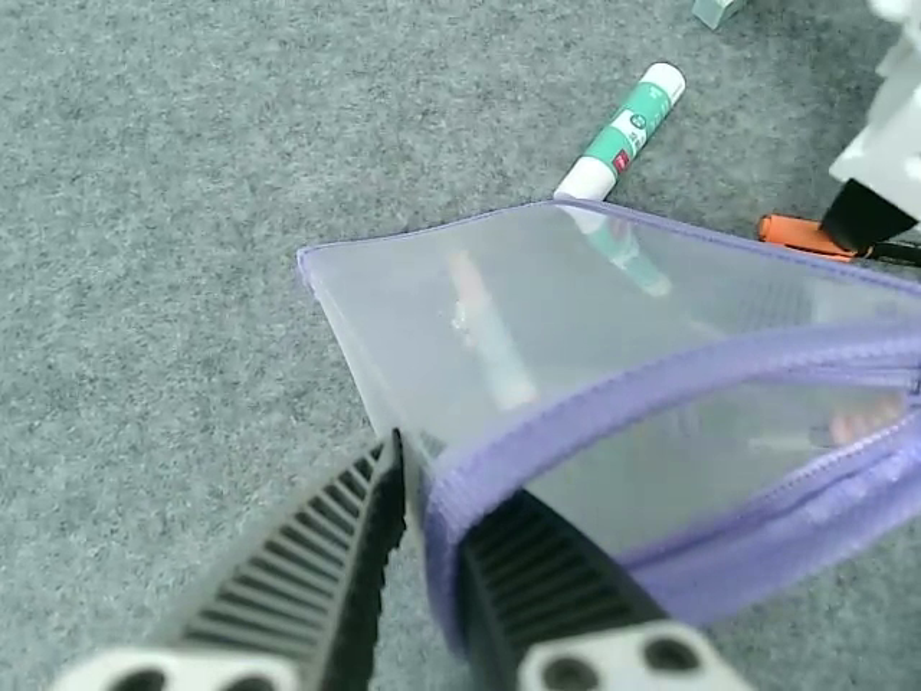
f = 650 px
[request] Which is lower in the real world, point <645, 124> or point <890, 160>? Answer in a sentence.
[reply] It's point <645, 124>.
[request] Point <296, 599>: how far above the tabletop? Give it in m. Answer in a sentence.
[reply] It's 0.19 meters up.
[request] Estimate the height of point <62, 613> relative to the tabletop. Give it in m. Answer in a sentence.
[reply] It's 0.00 meters up.
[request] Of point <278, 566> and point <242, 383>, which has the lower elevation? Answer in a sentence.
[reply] Point <242, 383> is lower.
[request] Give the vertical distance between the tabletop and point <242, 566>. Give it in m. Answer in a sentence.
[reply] It's 0.18 meters up.
